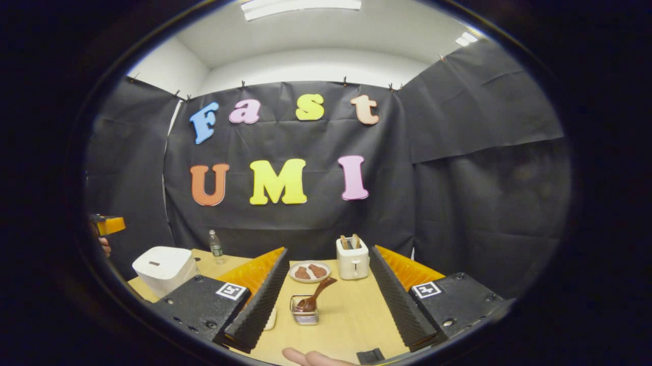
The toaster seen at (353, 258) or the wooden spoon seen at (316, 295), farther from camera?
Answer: toaster
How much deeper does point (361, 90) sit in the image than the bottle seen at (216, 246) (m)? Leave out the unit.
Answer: 0.466
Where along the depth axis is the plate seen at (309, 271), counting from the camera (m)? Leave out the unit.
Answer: 0.698
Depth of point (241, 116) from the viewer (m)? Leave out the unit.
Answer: 0.919
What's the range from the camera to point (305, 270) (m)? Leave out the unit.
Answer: 0.703
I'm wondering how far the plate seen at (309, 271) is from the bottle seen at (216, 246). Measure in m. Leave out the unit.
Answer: 0.510
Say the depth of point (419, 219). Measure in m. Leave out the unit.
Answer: 0.970
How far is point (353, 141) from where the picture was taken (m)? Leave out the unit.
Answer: 1.055
